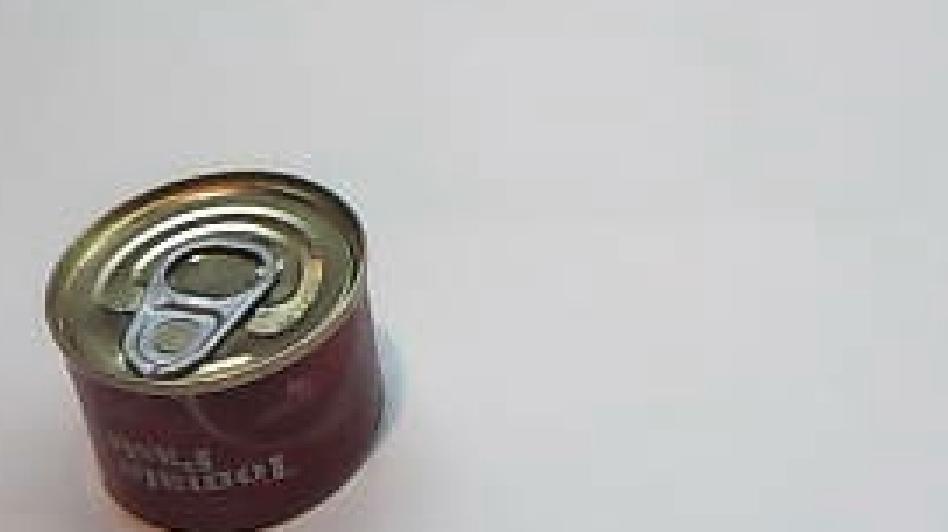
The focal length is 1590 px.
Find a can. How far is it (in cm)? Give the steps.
Position in the image: (204, 302)
Endpoints: (193, 181), (236, 529)
Size in pixels = √((236 - 193)² + (529 - 181)²) = 351 px
True size ≈ 6.2 cm
Distance = focal length · true size / size in pixels = 1590 · 6.2 / 351 = 28.1 cm
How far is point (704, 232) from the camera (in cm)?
33.3
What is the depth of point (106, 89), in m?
0.388
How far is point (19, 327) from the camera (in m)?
0.319
